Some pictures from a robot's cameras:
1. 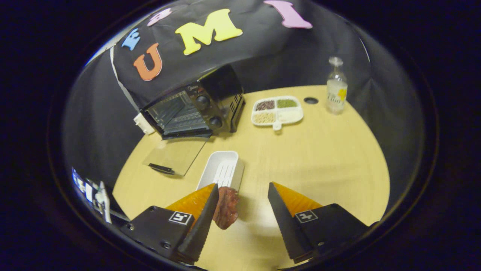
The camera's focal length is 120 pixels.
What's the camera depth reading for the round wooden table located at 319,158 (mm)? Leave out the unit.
214
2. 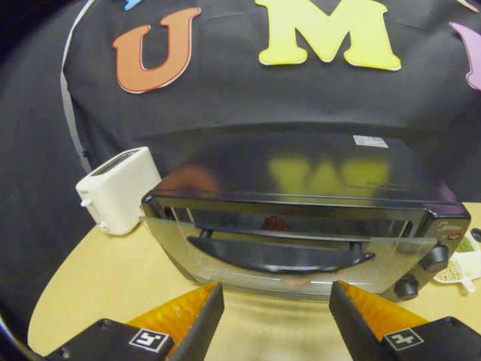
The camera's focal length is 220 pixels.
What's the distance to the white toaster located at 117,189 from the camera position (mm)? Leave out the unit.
423
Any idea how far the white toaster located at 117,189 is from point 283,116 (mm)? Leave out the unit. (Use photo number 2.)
423
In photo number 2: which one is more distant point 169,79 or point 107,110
point 107,110
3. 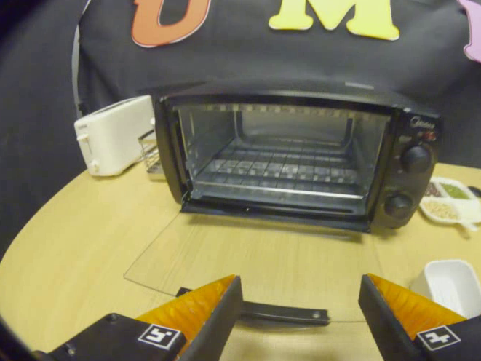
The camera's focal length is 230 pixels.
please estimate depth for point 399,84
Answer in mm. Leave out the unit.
463
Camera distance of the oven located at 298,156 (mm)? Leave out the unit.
417
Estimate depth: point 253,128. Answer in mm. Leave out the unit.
498
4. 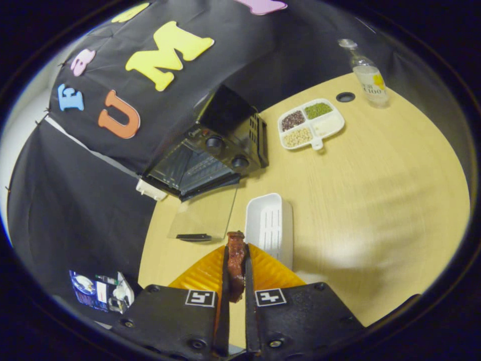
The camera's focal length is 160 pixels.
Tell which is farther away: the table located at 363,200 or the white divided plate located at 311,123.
white divided plate
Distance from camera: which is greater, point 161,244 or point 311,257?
point 161,244
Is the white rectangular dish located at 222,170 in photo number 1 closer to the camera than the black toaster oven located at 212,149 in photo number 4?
yep
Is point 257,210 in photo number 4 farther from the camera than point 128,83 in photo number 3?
nope
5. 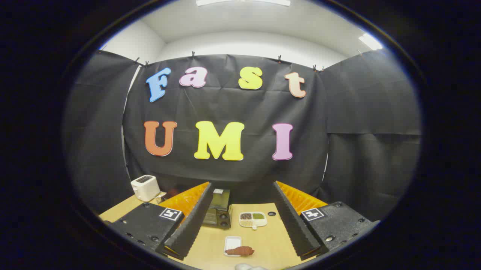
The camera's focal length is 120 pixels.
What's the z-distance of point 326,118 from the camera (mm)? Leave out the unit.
833
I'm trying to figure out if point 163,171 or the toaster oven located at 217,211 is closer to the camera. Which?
toaster oven located at 217,211
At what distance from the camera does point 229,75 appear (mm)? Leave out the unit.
826
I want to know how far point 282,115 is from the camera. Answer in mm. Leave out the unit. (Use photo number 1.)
336
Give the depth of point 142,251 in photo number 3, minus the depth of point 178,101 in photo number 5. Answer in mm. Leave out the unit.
-500
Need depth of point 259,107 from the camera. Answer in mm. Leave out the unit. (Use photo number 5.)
844
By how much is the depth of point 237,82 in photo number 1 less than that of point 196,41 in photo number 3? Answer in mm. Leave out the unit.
113
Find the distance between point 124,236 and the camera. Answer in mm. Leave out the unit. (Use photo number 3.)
335
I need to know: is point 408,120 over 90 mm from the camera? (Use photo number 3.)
yep
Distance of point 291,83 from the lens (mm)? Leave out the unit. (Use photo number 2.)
458
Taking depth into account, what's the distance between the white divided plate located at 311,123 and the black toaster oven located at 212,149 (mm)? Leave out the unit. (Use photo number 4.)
239
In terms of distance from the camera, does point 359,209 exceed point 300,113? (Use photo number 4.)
nope
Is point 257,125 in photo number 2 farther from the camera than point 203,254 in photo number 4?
yep
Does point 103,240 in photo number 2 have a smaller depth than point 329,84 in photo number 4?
nope
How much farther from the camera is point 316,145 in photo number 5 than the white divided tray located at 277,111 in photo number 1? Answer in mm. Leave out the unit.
464
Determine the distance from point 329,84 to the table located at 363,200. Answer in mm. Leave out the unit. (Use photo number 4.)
441
